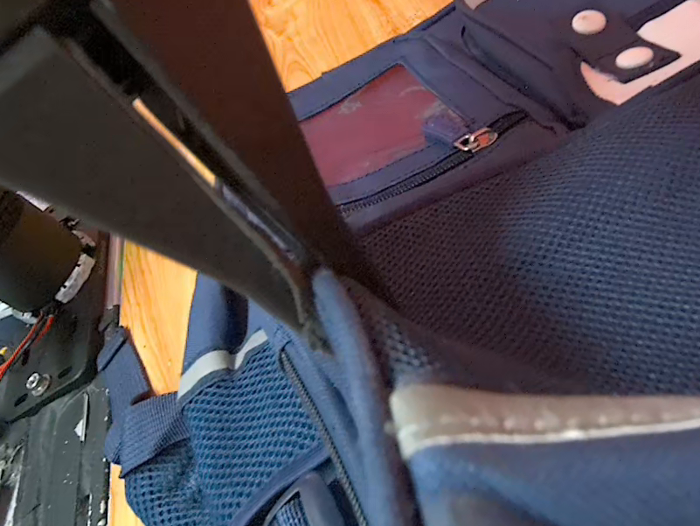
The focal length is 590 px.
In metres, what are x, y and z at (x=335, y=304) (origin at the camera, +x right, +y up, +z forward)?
(-0.002, -0.006, 0.101)

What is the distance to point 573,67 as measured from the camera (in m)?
0.24

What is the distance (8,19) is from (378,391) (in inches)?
2.65

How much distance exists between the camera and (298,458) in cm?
19.3

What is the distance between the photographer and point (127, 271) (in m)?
0.45

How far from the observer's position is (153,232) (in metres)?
0.10

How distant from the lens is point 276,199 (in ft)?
0.34

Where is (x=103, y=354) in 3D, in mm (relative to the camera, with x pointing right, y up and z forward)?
(-156, -55, 410)

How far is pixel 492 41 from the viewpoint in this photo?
0.28 meters

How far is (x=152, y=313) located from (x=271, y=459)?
235mm

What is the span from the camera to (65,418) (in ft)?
1.30

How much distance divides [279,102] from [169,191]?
0.02 meters

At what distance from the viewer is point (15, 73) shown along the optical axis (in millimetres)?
83

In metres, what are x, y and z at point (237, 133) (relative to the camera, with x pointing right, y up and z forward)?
(-0.017, 0.020, 0.097)

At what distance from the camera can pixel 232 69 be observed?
0.10 m

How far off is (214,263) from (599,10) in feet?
0.77
